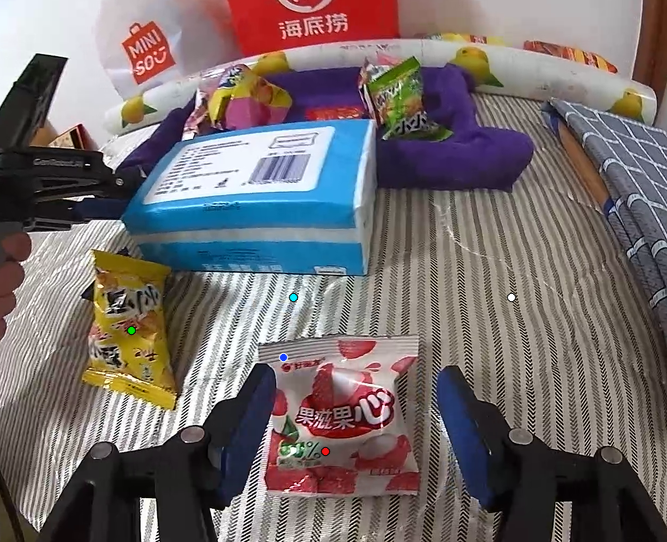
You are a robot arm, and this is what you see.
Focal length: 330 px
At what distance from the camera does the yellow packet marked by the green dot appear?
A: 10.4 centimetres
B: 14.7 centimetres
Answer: B
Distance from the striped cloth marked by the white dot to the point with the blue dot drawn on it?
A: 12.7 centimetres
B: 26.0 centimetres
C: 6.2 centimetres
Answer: A
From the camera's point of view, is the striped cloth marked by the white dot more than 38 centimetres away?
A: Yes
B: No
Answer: B
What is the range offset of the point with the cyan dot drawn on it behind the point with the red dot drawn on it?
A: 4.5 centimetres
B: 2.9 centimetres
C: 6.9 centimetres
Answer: C
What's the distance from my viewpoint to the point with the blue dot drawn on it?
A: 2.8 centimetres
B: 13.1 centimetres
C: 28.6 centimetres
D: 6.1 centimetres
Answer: B
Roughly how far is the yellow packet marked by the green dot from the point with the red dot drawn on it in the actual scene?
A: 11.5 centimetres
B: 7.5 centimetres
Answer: A
